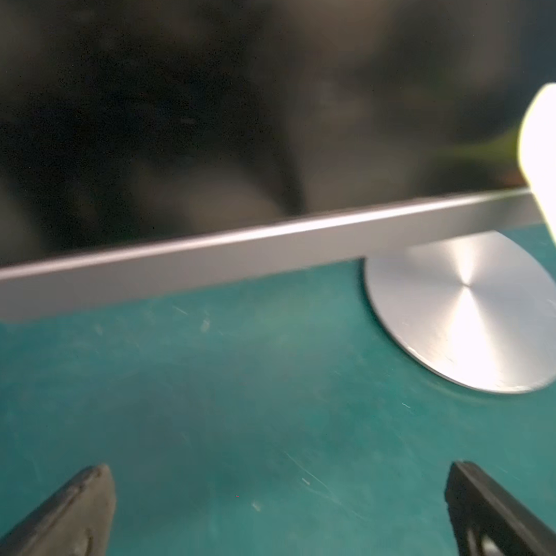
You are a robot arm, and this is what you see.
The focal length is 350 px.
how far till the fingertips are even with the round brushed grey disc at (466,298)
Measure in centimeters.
20.9
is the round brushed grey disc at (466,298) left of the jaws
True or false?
false
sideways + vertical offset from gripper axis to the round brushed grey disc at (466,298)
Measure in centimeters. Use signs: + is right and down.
[16.9, 8.2]
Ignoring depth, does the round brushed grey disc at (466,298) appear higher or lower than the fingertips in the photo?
higher
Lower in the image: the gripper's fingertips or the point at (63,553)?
the point at (63,553)
